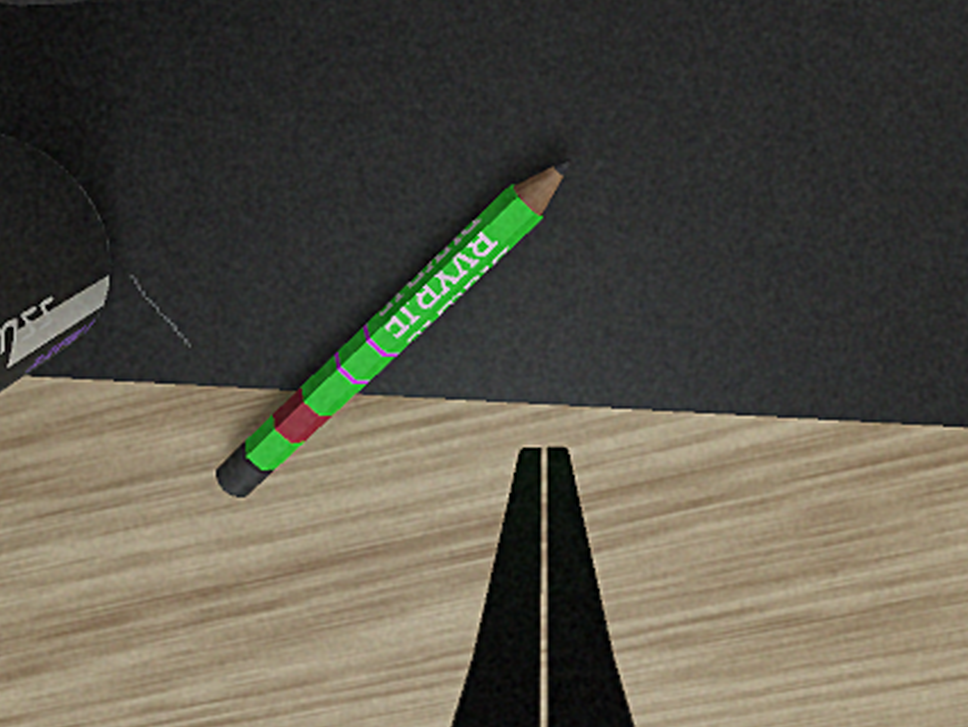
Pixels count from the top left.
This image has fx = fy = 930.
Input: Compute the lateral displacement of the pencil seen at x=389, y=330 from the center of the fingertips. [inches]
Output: left by 1.4 in
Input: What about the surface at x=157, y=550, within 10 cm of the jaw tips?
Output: no
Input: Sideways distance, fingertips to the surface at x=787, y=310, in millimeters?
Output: right by 55 mm
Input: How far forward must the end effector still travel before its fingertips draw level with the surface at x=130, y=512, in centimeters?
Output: 8.5 cm
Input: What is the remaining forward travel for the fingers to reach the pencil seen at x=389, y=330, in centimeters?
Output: 7.1 cm
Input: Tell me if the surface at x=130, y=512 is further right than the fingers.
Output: no
